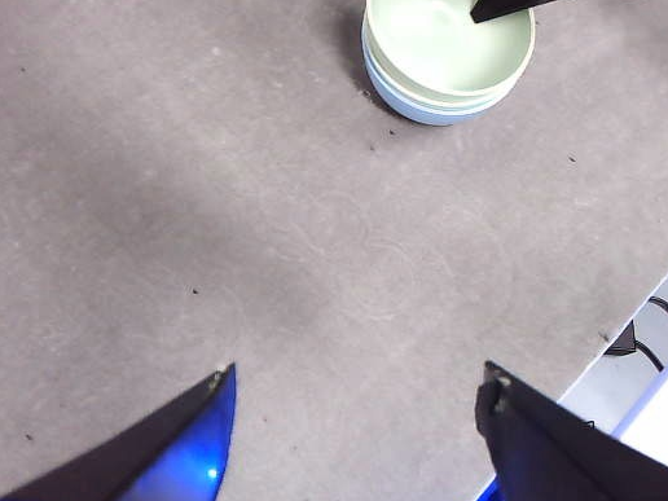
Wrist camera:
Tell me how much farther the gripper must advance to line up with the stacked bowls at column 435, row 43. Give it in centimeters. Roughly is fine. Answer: 43 centimeters
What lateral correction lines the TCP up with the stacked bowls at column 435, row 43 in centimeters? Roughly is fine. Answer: right by 7 centimeters
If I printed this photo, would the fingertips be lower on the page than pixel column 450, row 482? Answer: no
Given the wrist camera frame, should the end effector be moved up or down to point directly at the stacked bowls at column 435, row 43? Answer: up
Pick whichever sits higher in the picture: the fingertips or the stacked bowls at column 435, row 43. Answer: the stacked bowls at column 435, row 43
